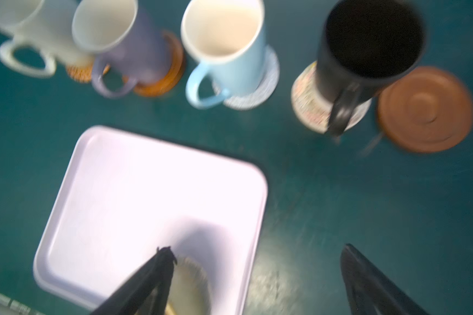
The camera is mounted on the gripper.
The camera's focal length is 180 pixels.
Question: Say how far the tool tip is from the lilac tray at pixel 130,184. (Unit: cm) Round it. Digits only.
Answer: 26

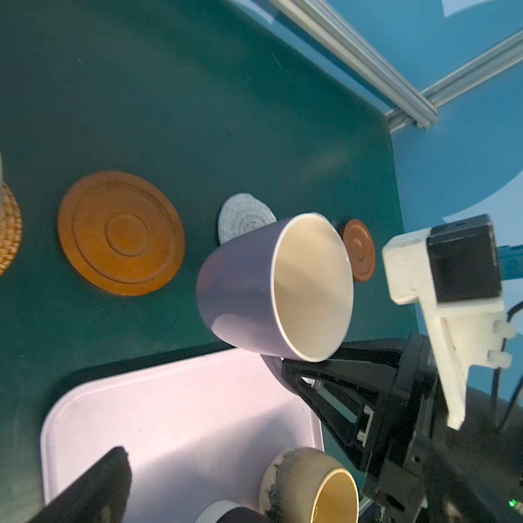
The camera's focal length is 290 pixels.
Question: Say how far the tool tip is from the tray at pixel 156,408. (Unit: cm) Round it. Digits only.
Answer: 22

